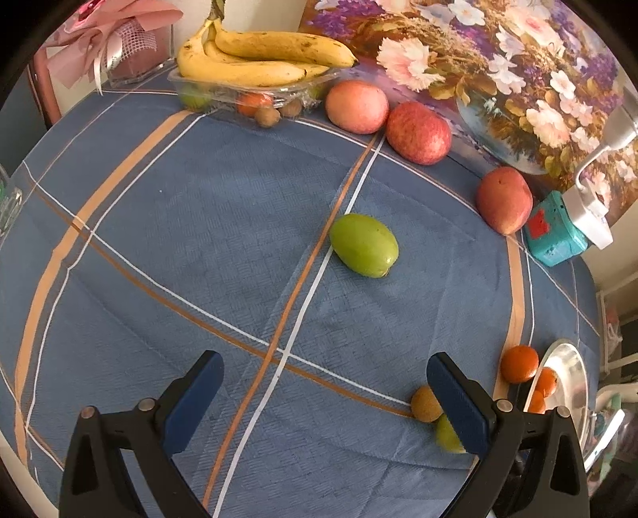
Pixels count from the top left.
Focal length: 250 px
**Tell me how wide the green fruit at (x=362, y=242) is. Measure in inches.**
~1.9 in

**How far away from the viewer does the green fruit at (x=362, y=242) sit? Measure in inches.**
~6.1 in

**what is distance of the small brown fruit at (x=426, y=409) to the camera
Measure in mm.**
~135 mm

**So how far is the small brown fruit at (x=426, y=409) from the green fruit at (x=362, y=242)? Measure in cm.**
~11.9 cm

